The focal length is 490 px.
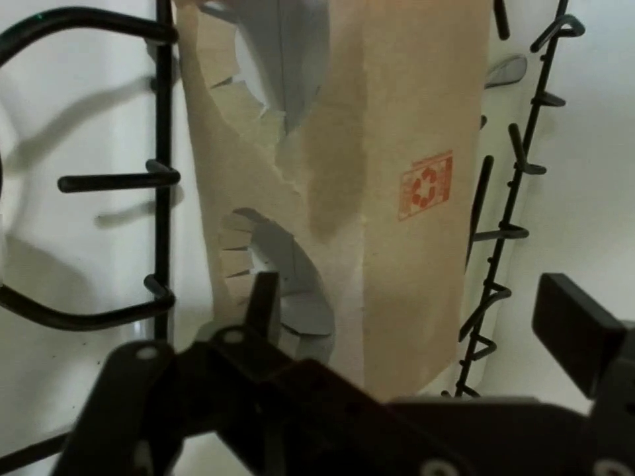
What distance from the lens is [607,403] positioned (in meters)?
0.086

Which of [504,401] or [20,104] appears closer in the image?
[504,401]

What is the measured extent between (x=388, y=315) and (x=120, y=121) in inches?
5.58

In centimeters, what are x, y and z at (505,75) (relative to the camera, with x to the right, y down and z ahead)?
(15.1, -13.1, 39.3)

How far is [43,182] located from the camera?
20.0cm

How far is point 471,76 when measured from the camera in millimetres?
185

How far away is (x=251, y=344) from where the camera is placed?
11.3 centimetres

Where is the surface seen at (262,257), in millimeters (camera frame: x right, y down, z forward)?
(-27, 10, 236)

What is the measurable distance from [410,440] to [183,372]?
57 mm

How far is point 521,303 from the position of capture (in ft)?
1.706

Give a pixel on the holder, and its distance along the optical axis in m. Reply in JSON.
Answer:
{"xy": [411, 264], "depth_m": 0.192}

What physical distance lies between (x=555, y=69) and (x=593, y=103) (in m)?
0.048

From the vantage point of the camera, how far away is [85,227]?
21.6cm

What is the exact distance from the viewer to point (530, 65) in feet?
1.378

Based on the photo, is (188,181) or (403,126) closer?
(403,126)

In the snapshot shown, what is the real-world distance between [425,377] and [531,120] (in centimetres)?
30.4

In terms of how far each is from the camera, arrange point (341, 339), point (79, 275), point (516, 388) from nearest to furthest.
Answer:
point (341, 339)
point (79, 275)
point (516, 388)

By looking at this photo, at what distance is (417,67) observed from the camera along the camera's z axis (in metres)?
0.162
